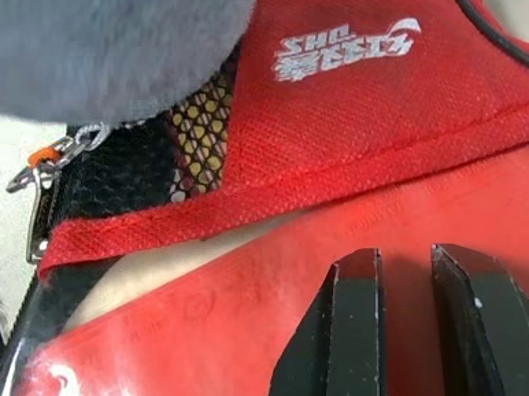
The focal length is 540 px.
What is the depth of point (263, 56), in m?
0.135
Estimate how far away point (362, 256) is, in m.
0.098
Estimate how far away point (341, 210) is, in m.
0.119
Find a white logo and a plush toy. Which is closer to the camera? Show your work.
White logo: at (309, 55), depth ≈ 13.3 cm
Plush toy: at (73, 0), depth ≈ 9.0 cm
Comparison: 9.0 < 13.3
Closer: plush toy
